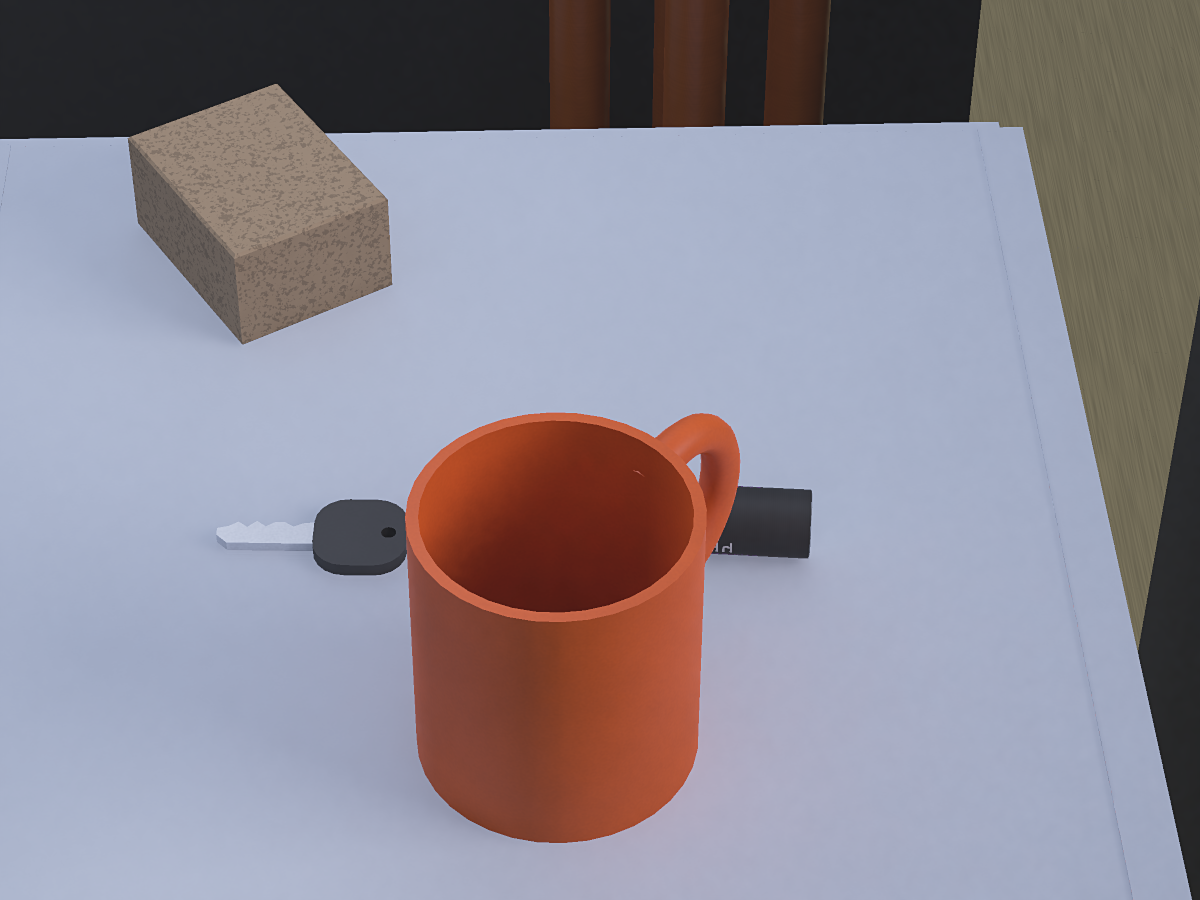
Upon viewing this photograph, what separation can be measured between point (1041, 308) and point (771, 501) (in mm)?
130

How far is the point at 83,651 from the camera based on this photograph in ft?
2.670

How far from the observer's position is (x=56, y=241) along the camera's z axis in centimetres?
93.5

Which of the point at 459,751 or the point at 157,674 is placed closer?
the point at 459,751

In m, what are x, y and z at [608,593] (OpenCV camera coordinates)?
(0.002, 0.036, 0.801)

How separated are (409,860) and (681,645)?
0.086 metres

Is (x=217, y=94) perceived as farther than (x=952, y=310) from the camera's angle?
Yes

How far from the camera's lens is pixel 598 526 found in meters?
0.787

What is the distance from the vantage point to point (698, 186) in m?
0.956

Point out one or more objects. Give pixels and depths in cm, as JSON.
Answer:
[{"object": "mug", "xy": [574, 681], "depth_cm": 72.9}, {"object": "box", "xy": [261, 212], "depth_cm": 89.3}]

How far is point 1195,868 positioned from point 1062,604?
96.2cm

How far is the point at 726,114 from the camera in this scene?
160.2 cm

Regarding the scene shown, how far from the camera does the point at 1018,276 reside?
3.035ft

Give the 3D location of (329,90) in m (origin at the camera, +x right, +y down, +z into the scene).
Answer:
(-0.135, -0.180, 1.586)

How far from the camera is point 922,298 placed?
0.918 m

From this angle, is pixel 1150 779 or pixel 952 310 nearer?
pixel 1150 779

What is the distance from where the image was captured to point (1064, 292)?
106.46 inches

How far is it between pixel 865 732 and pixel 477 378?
16.7 cm
